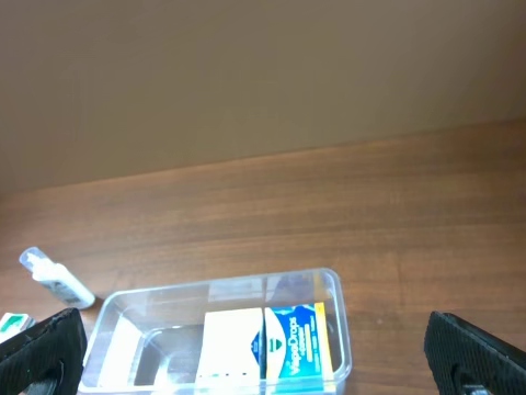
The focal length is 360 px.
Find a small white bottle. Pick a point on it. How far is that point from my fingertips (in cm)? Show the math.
Where the fingertips would meet: pixel (263, 326), depth ≈ 9.5 cm
Small white bottle: pixel (52, 274), depth ≈ 54.7 cm
Ahead = object depth − fingertip depth = 54.7 − 9.5 = 45.2 cm
Right of the fingertips ≈ -32.9 cm
Down from the fingertips ≈ 8.7 cm
Straight-line distance = √(ahead² + right² + down²) = √(45.2² + (-32.9)² + 8.7²) = 56.6 cm
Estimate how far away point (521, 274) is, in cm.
47.3
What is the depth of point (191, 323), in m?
0.526
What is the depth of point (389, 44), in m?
0.605
